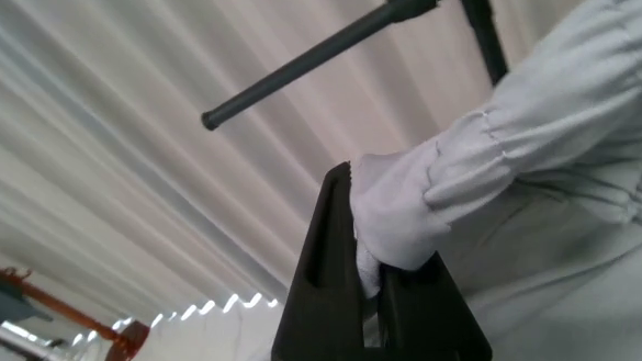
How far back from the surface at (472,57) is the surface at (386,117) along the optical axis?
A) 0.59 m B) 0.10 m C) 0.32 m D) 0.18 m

D

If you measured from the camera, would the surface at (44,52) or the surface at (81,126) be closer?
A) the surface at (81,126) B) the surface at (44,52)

B

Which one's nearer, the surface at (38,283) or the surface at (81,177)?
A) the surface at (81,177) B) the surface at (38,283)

A

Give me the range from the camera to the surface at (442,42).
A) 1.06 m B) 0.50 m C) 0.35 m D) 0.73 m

A

